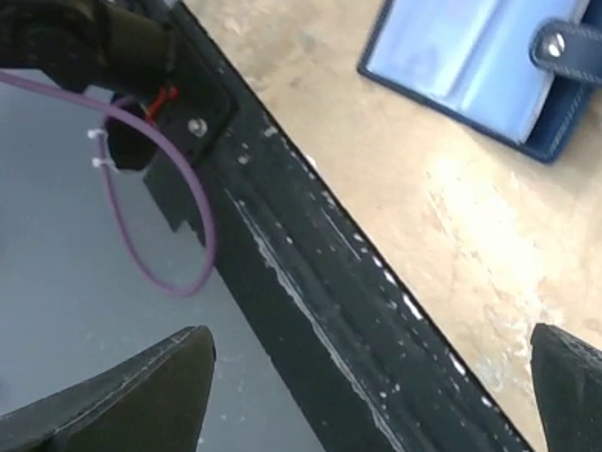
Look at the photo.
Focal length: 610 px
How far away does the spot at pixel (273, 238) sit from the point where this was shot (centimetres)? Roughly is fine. 43 cm
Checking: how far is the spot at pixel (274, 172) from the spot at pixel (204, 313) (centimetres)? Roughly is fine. 12 cm
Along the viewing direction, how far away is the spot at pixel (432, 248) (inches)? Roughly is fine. 13 in
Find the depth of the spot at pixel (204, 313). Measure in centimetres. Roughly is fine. 46 cm
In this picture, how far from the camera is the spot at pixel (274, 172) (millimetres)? 429 mm
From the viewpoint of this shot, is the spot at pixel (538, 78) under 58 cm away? yes
